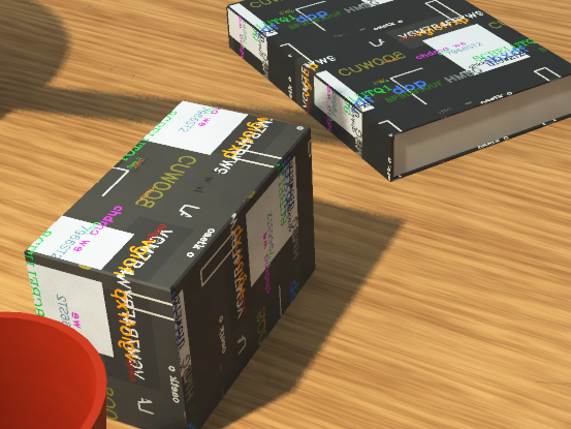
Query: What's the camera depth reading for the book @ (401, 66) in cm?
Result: Its depth is about 65.9 centimetres.
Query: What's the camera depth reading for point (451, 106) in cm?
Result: Its depth is about 62.1 centimetres.
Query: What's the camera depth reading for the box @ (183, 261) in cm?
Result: Its depth is about 44.0 centimetres.
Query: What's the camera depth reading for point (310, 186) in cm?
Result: Its depth is about 52.9 centimetres.
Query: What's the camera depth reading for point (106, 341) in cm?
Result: Its depth is about 45.8 centimetres.
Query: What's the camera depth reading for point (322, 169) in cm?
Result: Its depth is about 63.0 centimetres.
